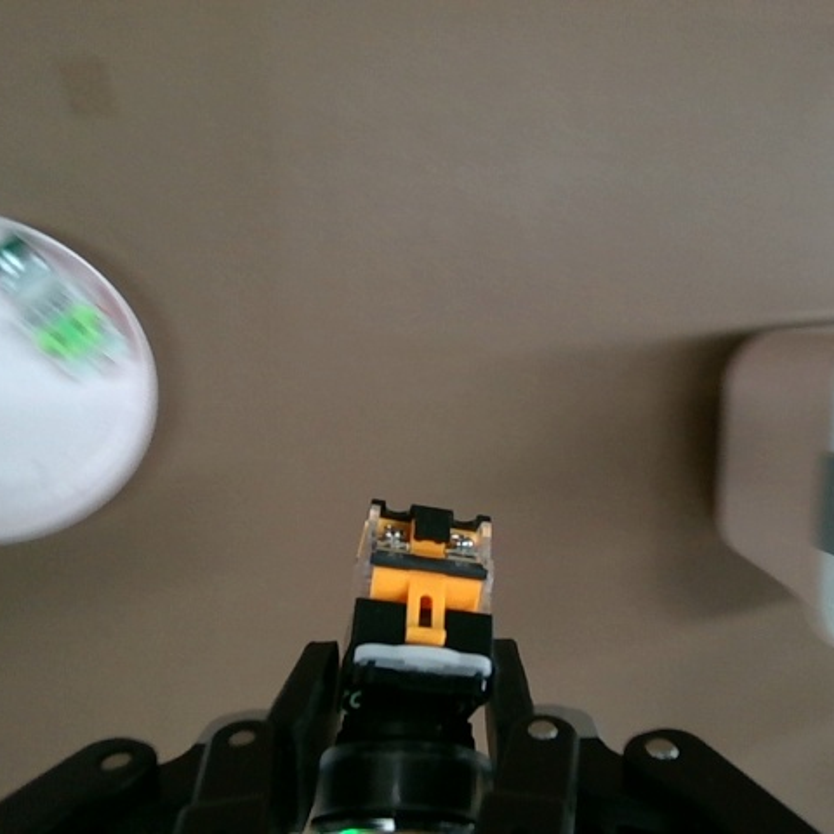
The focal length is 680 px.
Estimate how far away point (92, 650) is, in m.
0.437
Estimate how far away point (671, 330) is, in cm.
52.6
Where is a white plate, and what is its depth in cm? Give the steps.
Pixel: (9, 447)
Edge pixels: (24, 226), (24, 539)
Size in pixels = 539 - 226 = 313 px
Actual size ≈ 18.3 cm
Distance = focal length · actual size / size in pixels = 680 · 18.3 / 313 = 39.8 cm
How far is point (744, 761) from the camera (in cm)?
65.5
